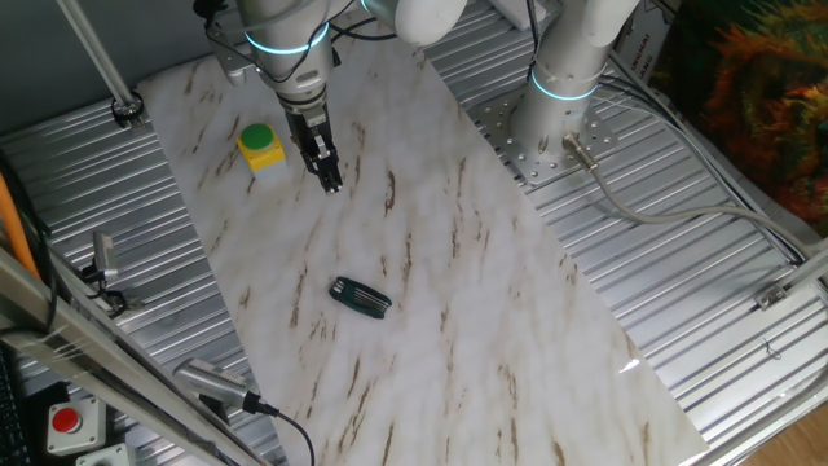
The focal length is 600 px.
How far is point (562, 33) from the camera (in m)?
0.985
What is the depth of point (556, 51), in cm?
101.4
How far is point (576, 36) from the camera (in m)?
0.970
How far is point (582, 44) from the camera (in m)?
0.977
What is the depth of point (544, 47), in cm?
103.9
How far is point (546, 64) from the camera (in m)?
1.050
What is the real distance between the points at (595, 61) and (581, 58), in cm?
3.1
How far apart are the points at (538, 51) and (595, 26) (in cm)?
14.6
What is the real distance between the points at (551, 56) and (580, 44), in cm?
6.2
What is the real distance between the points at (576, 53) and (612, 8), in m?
0.106
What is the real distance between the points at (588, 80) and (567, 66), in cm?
5.8
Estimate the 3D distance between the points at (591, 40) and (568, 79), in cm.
9.3
